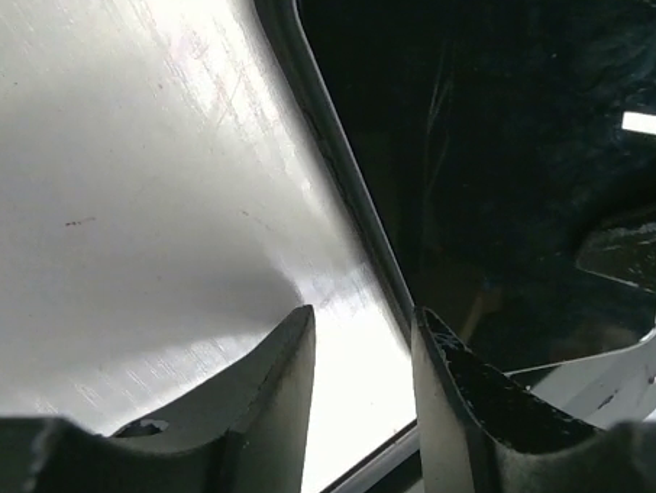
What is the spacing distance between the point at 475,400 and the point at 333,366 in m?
0.085

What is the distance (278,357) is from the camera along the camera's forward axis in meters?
0.107

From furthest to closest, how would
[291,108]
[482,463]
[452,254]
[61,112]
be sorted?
[452,254] > [291,108] > [61,112] > [482,463]

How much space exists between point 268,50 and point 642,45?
0.079 metres

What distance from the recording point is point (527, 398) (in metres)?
0.086

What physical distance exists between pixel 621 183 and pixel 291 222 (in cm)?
8.1

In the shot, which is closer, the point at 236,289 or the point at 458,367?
the point at 458,367

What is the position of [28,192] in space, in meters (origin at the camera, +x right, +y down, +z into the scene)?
(-0.051, -0.009, 0.100)

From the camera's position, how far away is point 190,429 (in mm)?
73

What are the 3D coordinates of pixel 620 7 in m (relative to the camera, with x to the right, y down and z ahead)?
(0.060, -0.049, 0.113)

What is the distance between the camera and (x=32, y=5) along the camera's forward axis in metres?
0.087

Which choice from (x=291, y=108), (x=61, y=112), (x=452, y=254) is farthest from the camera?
(x=452, y=254)

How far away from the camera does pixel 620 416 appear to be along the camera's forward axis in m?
0.312

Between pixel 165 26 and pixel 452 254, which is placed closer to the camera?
pixel 165 26

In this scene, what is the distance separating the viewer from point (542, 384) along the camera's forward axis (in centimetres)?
24.6

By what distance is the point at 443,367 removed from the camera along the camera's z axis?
9.9 cm

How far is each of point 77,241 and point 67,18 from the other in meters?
0.039

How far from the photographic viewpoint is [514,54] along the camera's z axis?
0.383ft

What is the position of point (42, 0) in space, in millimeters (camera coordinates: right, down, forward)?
(-43, -37, 88)

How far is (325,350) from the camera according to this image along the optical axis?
0.161 metres

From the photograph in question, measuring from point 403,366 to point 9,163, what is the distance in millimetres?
129

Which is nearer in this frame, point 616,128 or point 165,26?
point 165,26
